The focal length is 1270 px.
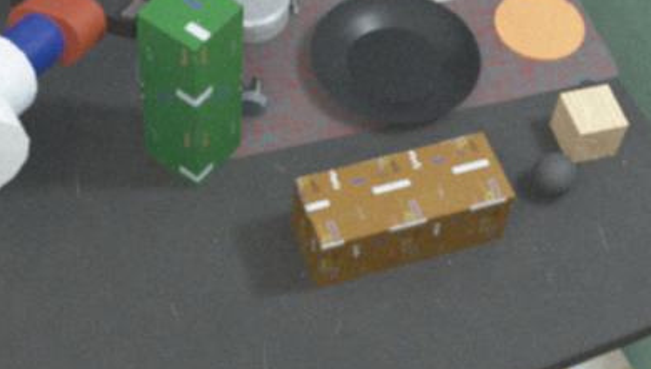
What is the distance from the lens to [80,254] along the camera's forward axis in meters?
1.17

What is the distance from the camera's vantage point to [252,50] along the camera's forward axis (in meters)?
1.31

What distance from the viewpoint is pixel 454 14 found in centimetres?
133.5

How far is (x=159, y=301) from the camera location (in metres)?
1.15

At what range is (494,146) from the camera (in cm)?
126.7

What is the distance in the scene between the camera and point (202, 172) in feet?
3.95

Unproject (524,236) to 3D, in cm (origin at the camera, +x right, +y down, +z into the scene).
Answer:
(18.8, 4.9, 121.1)

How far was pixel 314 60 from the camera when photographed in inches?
50.69

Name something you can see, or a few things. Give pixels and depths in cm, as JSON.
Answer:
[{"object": "cube", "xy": [588, 124], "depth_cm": 122.7}, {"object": "bolt", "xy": [254, 99], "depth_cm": 124.4}]

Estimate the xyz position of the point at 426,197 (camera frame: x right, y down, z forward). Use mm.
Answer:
(90, 12, 1137)

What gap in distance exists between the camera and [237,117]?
47.30 inches
